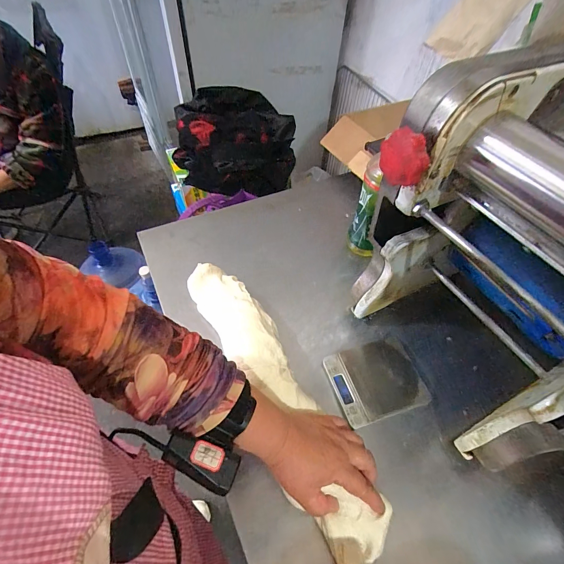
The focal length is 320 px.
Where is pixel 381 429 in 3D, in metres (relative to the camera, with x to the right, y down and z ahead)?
(0.133, 0.198, 0.429)

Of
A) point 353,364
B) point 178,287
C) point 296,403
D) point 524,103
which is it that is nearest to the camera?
point 524,103

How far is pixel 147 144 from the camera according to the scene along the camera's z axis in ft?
6.78

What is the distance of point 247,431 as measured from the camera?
32.5 centimetres

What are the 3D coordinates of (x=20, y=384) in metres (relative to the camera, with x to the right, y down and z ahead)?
(-0.144, 0.057, 0.177)

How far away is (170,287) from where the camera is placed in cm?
58.5

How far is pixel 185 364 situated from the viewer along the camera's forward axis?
0.966ft

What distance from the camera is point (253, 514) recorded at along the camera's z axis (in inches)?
14.97

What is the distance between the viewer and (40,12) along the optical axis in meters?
1.14

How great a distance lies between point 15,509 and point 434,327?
0.53 meters

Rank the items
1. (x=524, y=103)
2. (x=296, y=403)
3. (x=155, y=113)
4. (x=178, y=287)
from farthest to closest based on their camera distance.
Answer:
(x=155, y=113), (x=178, y=287), (x=296, y=403), (x=524, y=103)

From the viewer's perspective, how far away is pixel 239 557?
3.217ft

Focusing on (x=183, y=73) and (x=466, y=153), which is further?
(x=183, y=73)

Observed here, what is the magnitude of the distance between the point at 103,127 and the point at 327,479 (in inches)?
98.54

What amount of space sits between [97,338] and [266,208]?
0.50m

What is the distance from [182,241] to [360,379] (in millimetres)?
411

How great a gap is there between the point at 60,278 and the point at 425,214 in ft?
1.07

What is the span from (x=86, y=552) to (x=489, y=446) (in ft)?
1.29

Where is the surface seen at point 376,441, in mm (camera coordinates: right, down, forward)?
(125, 209, 422)

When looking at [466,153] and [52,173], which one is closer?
[466,153]

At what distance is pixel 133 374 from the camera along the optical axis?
0.28 metres

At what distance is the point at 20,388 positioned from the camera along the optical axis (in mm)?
176

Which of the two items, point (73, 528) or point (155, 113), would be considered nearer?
point (73, 528)
